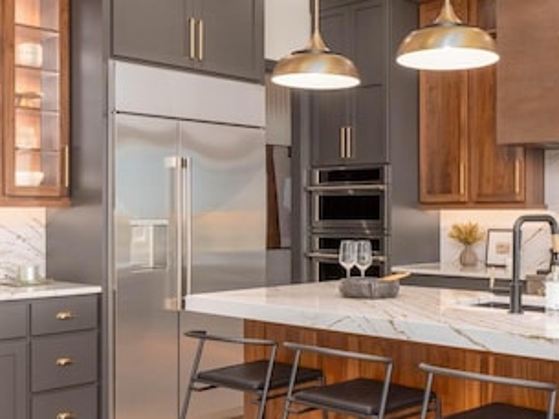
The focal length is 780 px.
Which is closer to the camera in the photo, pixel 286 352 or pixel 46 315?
pixel 286 352

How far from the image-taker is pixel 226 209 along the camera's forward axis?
4.85 m

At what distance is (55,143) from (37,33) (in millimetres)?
605

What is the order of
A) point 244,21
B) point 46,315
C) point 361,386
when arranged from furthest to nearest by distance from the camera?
point 244,21 > point 46,315 > point 361,386

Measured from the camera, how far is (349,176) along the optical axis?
19.3ft

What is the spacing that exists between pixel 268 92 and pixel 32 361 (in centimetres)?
275

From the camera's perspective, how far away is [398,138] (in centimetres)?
565

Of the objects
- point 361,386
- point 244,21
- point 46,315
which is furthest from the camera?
point 244,21

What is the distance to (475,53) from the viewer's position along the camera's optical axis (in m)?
2.89

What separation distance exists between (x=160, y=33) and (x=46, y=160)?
95cm

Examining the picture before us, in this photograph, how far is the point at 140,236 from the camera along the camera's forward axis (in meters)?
4.47

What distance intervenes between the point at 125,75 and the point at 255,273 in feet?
4.69

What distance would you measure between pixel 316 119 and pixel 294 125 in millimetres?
181

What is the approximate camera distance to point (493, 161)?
17.4ft

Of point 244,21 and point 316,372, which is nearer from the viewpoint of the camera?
point 316,372

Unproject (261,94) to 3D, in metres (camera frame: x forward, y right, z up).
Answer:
(5.09, -0.11, 0.74)

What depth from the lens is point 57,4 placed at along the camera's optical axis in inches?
180

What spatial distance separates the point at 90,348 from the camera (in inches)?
170

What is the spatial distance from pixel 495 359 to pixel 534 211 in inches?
112

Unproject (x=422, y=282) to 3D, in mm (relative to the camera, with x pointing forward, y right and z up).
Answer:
(5424, 1007, -516)

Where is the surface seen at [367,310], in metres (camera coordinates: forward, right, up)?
(2.72, 0.31, -0.35)

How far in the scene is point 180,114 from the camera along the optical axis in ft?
15.3

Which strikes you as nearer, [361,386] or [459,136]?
[361,386]
